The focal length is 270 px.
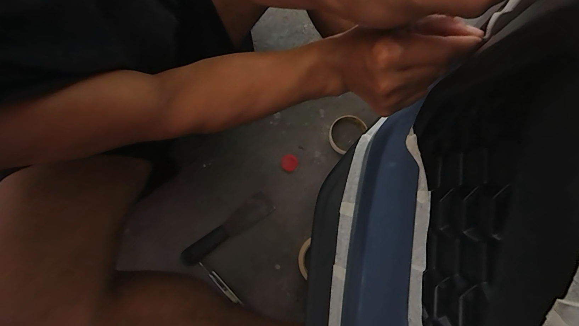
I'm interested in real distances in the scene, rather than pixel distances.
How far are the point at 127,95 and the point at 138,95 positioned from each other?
0.010 meters

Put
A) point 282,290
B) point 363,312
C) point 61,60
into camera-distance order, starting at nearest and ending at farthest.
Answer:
point 61,60, point 363,312, point 282,290

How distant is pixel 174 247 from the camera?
52.2cm

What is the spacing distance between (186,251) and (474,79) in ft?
1.694

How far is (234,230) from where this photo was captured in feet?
1.731

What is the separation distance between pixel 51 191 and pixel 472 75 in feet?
1.651

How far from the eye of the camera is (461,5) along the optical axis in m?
0.163

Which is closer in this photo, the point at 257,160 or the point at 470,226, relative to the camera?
the point at 470,226

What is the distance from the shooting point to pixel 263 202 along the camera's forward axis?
0.545m

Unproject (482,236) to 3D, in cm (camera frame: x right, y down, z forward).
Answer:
(15.9, 6.0, 22.1)

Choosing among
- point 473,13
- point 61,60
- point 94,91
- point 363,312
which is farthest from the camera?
point 363,312

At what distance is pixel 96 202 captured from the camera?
0.366m

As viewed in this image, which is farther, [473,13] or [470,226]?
[470,226]

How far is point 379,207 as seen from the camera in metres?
0.304

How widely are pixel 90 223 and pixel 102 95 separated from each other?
183mm

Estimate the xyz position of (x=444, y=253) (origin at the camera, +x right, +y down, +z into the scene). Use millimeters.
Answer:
(147, 86, 255)

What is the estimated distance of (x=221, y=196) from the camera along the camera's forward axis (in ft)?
1.821

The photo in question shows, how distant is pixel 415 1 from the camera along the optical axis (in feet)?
0.568

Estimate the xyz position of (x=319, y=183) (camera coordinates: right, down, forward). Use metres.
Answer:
(0.061, 0.041, 0.550)

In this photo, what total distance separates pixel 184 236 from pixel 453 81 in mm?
506

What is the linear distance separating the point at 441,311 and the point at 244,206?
1.248 feet

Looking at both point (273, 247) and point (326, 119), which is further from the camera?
point (326, 119)

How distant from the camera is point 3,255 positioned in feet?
0.917
